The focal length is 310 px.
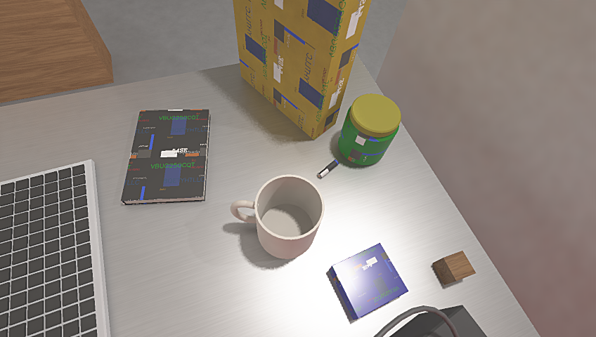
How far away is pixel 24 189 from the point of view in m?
0.454

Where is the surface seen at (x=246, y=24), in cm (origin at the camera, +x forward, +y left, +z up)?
(49.5, 8.4, 23.4)

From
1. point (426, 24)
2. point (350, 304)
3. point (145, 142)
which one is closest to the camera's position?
point (350, 304)

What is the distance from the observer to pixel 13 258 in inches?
15.85

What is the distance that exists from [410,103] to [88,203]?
69.5cm

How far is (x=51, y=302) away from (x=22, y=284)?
0.157 feet

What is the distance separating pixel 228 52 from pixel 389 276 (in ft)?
4.998

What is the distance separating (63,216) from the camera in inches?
17.12

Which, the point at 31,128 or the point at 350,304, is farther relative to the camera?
the point at 31,128

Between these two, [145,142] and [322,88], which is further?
[145,142]

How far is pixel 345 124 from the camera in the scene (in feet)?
1.624

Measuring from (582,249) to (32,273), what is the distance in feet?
2.554

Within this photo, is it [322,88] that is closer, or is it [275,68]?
[322,88]

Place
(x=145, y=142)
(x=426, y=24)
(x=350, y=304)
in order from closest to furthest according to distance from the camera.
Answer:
(x=350, y=304), (x=145, y=142), (x=426, y=24)

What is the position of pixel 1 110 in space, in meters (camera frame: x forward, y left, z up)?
(0.536, 0.522, 0.102)

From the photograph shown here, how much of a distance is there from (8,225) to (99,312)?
0.619 feet

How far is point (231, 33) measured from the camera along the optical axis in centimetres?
171.3

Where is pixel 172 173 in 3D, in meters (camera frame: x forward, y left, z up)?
(0.483, 0.199, -0.008)

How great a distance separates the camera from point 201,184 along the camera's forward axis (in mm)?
477

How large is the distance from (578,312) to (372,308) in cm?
37.2

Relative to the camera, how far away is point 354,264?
0.422 metres

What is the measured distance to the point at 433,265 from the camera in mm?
457

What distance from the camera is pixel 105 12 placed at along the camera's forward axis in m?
1.717
